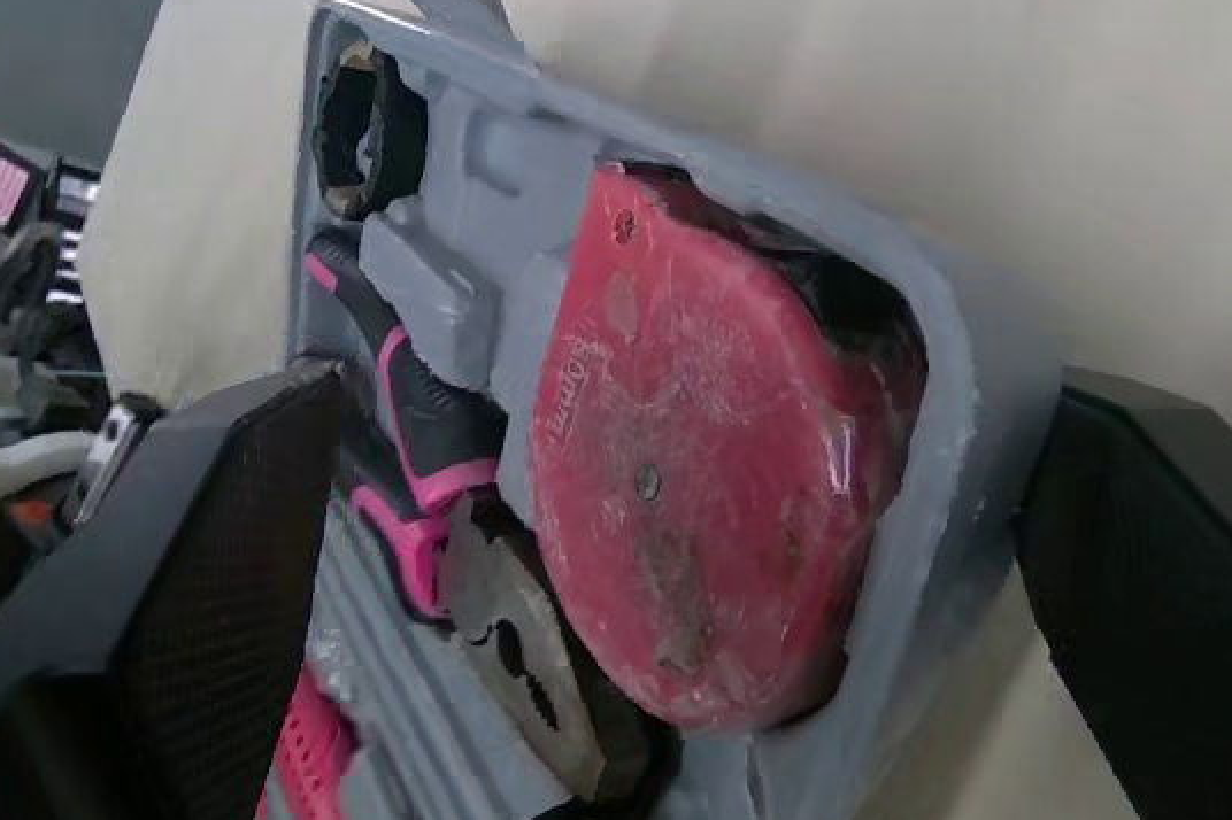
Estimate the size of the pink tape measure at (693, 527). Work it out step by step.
Real size ≈ 5.4 cm
Endpoints: (648, 710), (762, 255)
Size in the image = √((762 - 648)² + (710 - 255)²) = 469 px
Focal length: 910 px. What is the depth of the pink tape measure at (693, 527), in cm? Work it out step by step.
Depth = focal length × real size / size in the image = 910 × 5.4 / 469 = 10.5 cm
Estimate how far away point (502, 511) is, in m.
0.165
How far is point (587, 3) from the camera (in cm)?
21.0
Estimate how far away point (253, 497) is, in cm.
7.4
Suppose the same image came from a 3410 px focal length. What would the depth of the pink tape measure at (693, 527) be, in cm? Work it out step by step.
Depth = focal length × real size / size in the image = 3410 × 5.4 / 469 = 39.3 cm
